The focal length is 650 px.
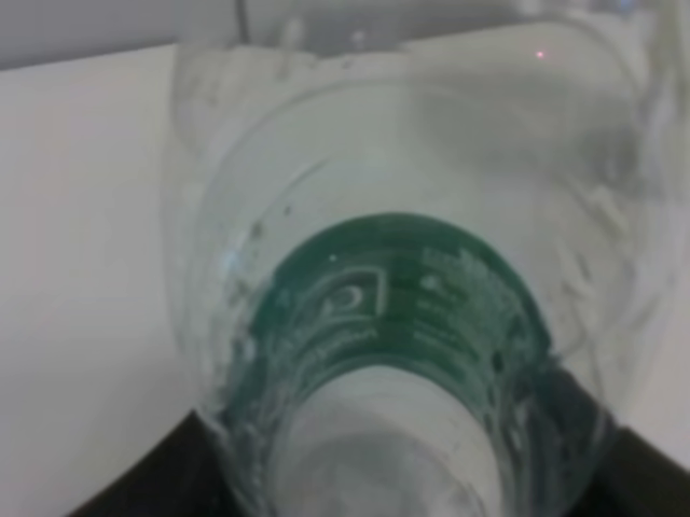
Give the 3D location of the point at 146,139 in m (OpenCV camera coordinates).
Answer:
(-0.090, -0.055, 0.291)

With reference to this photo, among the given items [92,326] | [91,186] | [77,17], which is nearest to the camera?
[92,326]

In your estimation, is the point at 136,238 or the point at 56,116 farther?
the point at 56,116

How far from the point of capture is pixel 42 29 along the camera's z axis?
1.053ft

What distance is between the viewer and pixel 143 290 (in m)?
0.23

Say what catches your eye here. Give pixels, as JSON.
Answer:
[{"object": "drink", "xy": [399, 163]}]

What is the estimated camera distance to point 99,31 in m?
0.33

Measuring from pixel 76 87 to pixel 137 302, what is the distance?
145mm

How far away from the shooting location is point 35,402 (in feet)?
0.67

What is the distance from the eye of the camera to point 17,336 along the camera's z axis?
0.22 m

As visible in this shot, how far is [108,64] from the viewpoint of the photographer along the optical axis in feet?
1.10

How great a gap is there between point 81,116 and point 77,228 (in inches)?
3.00

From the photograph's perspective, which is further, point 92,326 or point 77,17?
point 77,17

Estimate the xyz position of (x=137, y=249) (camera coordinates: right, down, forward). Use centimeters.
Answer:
(-7.9, -0.5, 24.3)

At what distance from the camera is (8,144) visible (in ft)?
0.93

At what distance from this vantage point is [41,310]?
223 mm

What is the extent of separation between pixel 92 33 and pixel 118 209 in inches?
4.84
